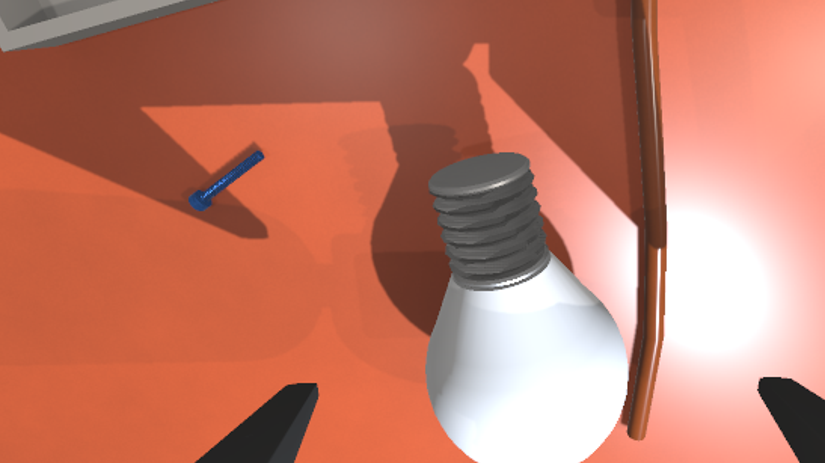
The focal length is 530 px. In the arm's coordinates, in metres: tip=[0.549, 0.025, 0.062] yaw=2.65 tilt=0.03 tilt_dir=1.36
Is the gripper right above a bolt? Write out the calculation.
Bolt: pixel (205, 196)
Spot straight below the gripper: (525, 298)
Offset right in the image: about -0.094 m
Offset up in the image: about 0.037 m
Image right, in the arm's axes = (cos(yaw), sin(yaw)) = (cos(2.65), sin(2.65)) = (-0.882, 0.472)
Image up, in the arm's axes = (-sin(yaw), cos(yaw)) = (-0.472, -0.882)
Move = offset right * image right + offset up * image up = -0.094 * (-0.882, 0.472) + 0.037 * (-0.472, -0.882) = (0.065, -0.077) m
Goal = tip + move = (0.549, 0.025) + (0.065, -0.077) = (0.614, -0.052) m
Length of the move = sqrt(0.065^2 + (-0.077)^2) = 0.101 m
Lined up (within 0.02 m)? 0.101 >= 0.02, so no
